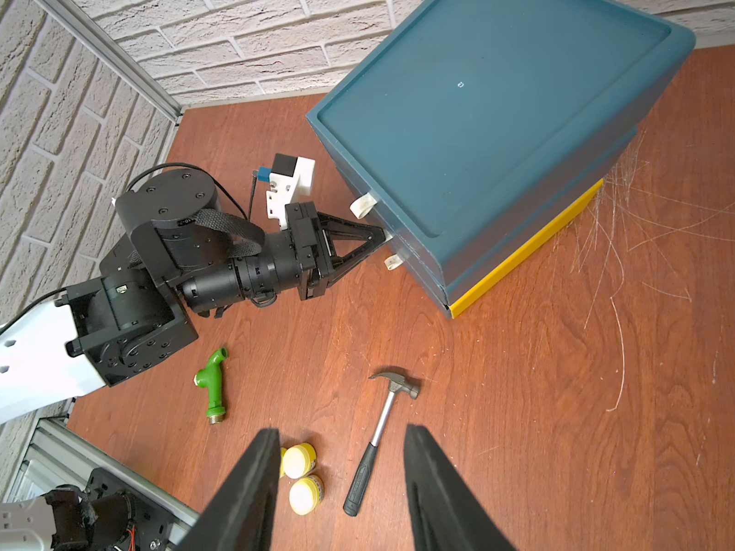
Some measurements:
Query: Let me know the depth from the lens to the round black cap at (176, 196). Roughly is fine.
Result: 22 cm
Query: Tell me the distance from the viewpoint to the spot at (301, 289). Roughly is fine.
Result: 30 cm
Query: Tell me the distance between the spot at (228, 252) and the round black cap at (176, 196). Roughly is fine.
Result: 6 cm
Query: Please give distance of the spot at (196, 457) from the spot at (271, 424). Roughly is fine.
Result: 14 cm
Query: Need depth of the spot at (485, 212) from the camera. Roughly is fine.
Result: 21 cm
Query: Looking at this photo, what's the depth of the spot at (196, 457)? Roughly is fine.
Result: 47 cm
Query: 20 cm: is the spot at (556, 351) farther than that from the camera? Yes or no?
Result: Yes
